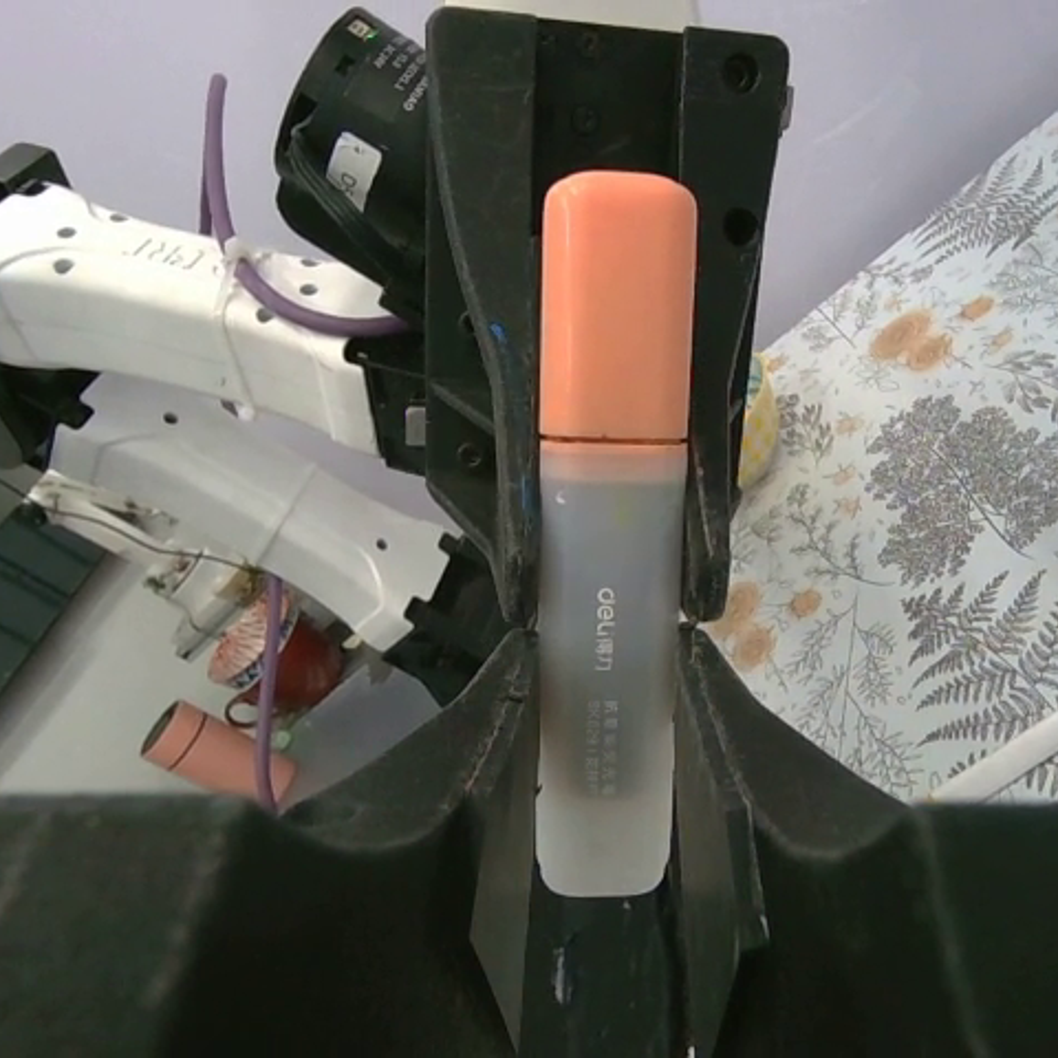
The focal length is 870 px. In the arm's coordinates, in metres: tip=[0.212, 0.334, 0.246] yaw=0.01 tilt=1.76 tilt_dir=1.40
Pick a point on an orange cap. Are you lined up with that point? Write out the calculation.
Orange cap: pixel (616, 230)
Where the gripper would land if lowered vertically: (612, 650)
Offset right in the picture ≈ 0.044 m
Offset up in the picture ≈ 0.020 m
Picture right, in the arm's axes = (cos(yaw), sin(yaw)) = (cos(0.01), sin(0.01)) = (1.000, 0.010)
Picture up, in the arm's axes = (-sin(yaw), cos(yaw)) = (-0.010, 1.000)
Move = offset right × picture right + offset up × picture up = 0.044 × (1.000, 0.010) + 0.020 × (-0.010, 1.000) = (0.044, 0.020) m
Goal = tip + move = (0.212, 0.334) + (0.044, 0.020) = (0.256, 0.354) m
Distance to move = √(0.044² + 0.020²) = 0.048 m
Lined up (within 0.02 m)? 0.048 ≥ 0.02, so no
